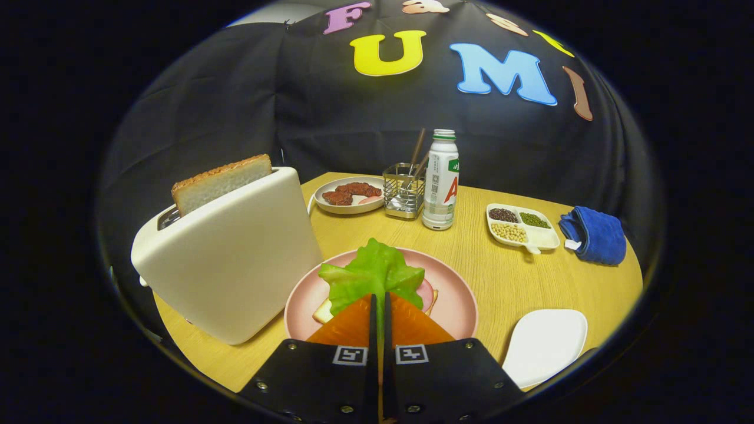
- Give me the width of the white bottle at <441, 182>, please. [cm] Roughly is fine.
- 6 cm
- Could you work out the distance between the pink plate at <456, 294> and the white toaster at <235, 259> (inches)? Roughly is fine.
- 9 in
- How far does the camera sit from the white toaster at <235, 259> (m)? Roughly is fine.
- 0.13 m
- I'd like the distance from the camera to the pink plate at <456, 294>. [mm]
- 199 mm
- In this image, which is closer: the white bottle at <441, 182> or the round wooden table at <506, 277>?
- the round wooden table
